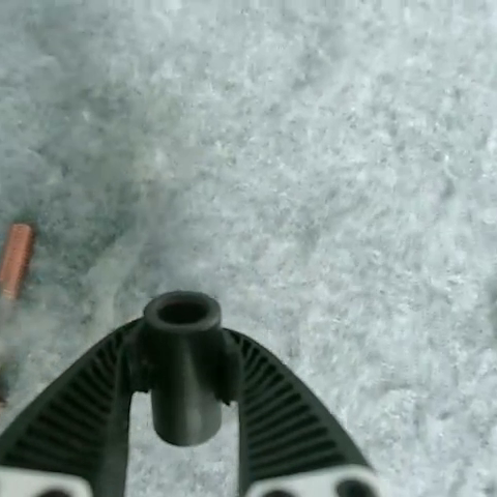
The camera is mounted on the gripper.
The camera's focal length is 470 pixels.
Could you tell me the width of the black sleeve (cm)? Round it.
3
Tell me how far into the scene the black sleeve sits, measured from the camera. [cm] Round it.
11
I'd like the real length of the black sleeve, please. [cm] Round it.
4
